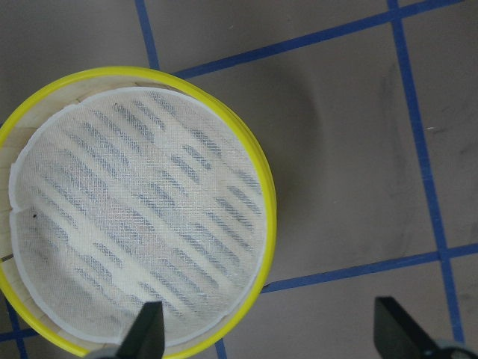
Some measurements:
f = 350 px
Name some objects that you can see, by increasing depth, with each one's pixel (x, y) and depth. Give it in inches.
round yellow-rimmed basket: [19, 127]; 9.7 in
white mesh cloth: [123, 199]; 11.0 in

